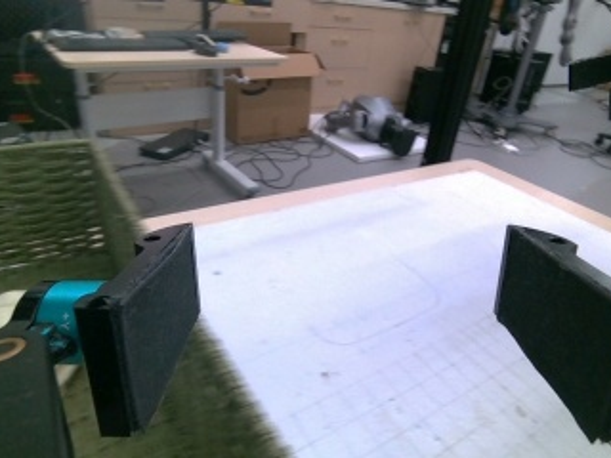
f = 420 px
(1) Is the spot at pixel (x=333, y=348) more in the foreground than the spot at pixel (x=524, y=63)?
Solution: Yes
(2) Out of the basket at (x=6, y=210) and the spot at pixel (x=346, y=48), which one is the farther away? Reply in plain English.
Solution: Between the basket at (x=6, y=210) and the spot at pixel (x=346, y=48), the object deeper in the scene is the spot at pixel (x=346, y=48).
(3) From this vantage point, how far off is the spot at pixel (x=571, y=115)? Reply in plain English.
Solution: Along the camera's viewing axis, the spot at pixel (x=571, y=115) is 4.12 metres out.
(4) 4.3 metres — is the spot at pixel (x=314, y=71) closer than that to the camera?
Solution: Yes
(5) If I'm looking through this camera, how far away is the spot at pixel (x=48, y=42)? Reply in plain English.
Solution: From the look of it, the spot at pixel (x=48, y=42) is 1.41 metres from the camera.
(6) What's the range from the camera to the spot at pixel (x=222, y=170)? Reply in plain English.
Solution: The spot at pixel (x=222, y=170) has a depth from the camera of 2.10 metres.
